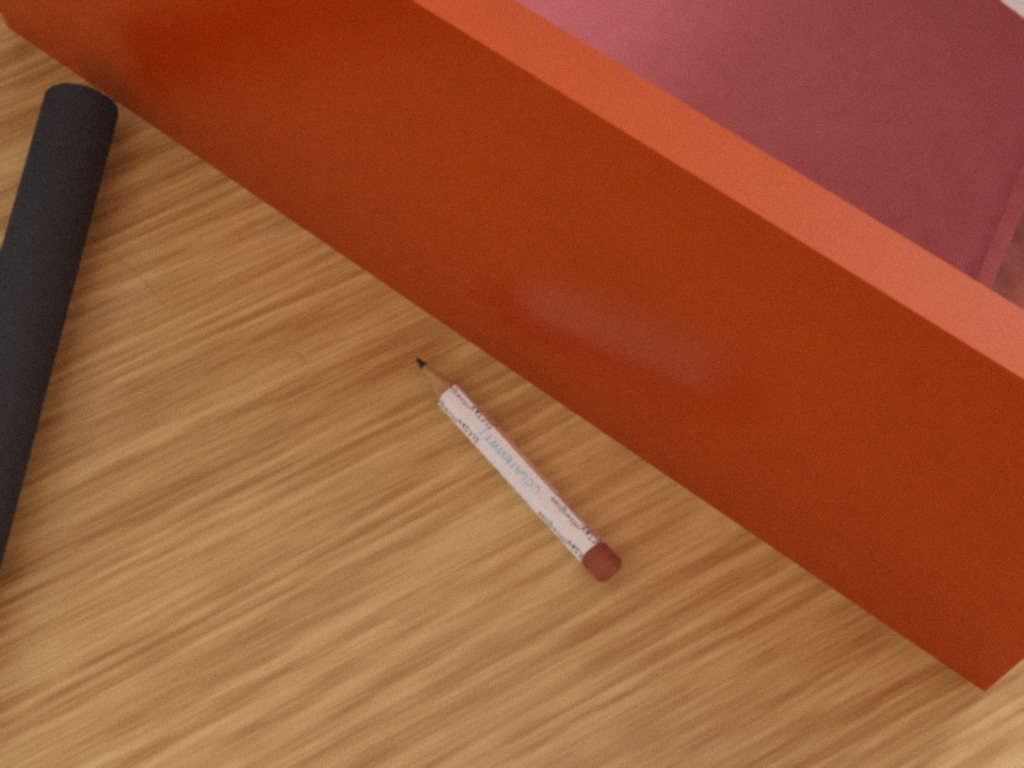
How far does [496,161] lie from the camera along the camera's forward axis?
40.1 centimetres

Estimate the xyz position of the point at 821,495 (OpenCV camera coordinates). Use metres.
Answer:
(0.084, 0.030, 0.433)

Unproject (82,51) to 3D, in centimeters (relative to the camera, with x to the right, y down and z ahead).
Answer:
(-14.5, -11.2, 53.7)

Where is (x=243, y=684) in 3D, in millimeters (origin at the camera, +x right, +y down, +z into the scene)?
(-80, 89, 471)

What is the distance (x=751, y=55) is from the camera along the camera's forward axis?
1.816 feet

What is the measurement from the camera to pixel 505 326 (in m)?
0.485

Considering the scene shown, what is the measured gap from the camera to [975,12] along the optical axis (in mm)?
560

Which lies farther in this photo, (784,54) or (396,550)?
(784,54)

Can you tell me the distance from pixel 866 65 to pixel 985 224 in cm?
7.2

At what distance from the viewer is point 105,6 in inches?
19.30

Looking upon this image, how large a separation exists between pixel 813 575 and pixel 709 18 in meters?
0.204

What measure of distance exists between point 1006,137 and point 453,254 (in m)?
0.204

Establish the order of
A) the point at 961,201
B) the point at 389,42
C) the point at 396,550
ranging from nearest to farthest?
1. the point at 389,42
2. the point at 396,550
3. the point at 961,201

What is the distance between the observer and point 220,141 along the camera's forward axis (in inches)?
20.43

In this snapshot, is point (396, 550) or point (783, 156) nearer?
point (396, 550)

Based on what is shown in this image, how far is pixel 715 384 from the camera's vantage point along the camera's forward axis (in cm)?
42.1

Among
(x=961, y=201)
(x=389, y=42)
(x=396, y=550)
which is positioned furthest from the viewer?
(x=961, y=201)

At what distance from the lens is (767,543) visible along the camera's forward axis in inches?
19.18

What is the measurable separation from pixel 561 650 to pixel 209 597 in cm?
10.8

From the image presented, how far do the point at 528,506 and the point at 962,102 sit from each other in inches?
8.18

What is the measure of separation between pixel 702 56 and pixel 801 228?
0.230 metres

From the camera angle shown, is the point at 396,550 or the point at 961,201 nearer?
the point at 396,550

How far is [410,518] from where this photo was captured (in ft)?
1.614
